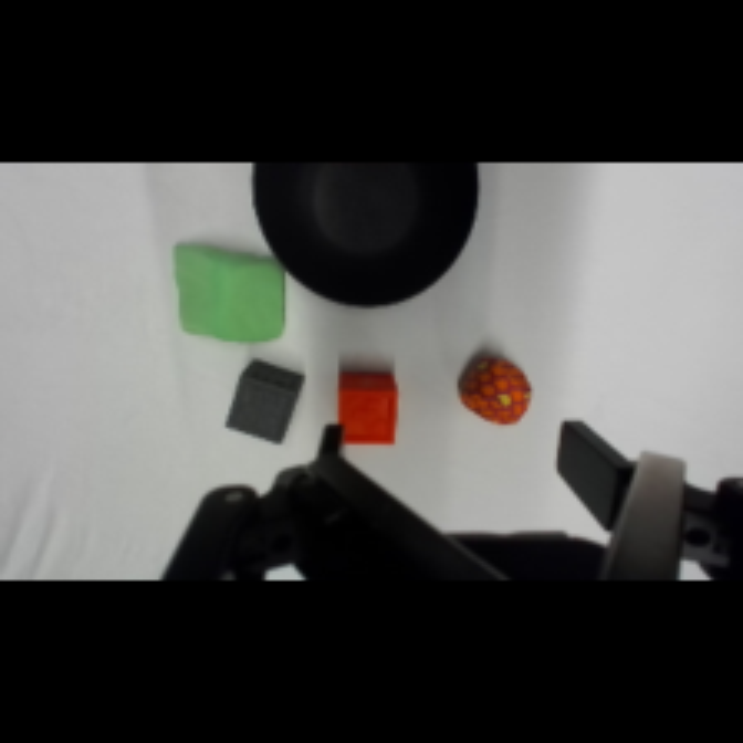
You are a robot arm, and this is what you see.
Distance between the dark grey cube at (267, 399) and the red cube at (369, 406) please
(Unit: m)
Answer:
Close to 0.096 m.
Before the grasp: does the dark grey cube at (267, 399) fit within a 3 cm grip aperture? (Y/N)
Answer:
N
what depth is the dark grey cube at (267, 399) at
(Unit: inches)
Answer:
It's roughly 14.7 in from the lens.
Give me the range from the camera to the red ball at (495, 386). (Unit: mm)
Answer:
About 369 mm from the camera.
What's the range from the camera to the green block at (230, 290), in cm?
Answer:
It's about 34.7 cm away.
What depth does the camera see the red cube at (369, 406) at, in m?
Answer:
About 0.380 m from the camera.
